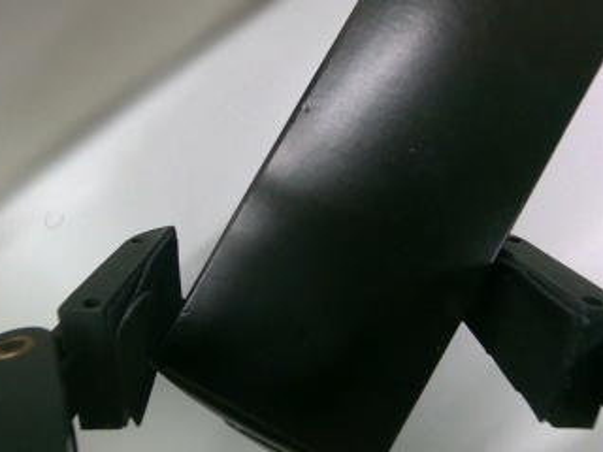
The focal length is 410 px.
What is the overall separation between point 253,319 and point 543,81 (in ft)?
0.23

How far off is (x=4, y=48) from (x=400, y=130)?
9.1cm

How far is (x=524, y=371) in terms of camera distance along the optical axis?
0.08 meters

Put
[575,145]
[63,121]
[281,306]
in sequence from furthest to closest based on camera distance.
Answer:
[575,145], [63,121], [281,306]

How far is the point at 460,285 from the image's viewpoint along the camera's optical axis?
78 millimetres

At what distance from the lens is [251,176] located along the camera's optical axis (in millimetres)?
135

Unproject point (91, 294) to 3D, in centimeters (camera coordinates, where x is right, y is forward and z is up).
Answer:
(-3.5, 6.6, -1.2)

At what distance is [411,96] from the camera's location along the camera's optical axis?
78 mm

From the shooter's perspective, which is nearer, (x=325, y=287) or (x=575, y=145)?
(x=325, y=287)

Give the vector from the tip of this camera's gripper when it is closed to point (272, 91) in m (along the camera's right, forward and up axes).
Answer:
(-0.014, 0.022, 0.052)

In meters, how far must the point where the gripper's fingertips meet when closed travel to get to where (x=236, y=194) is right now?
0.04

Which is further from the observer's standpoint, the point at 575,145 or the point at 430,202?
the point at 575,145

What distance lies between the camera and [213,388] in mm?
75

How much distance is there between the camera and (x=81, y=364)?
6.4 centimetres

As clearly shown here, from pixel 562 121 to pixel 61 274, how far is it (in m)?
0.14

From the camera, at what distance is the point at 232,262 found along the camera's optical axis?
76mm

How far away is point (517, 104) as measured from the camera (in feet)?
0.26

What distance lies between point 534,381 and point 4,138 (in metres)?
0.14

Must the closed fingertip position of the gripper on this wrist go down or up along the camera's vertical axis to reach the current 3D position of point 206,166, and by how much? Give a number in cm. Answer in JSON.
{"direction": "up", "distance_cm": 2.7}

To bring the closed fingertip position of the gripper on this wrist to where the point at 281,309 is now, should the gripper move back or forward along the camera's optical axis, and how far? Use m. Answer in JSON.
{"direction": "back", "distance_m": 0.038}

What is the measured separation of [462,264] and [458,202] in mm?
12

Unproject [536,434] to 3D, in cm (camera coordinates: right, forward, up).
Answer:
(8.0, 14.2, -7.1)

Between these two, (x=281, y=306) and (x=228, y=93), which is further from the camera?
(x=228, y=93)

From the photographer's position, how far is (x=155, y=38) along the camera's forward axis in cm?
12.0

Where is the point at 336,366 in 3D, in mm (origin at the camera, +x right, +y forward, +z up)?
(6, 76, -26)

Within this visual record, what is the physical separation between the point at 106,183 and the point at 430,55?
0.10 meters

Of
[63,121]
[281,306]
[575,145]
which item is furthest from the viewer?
[575,145]
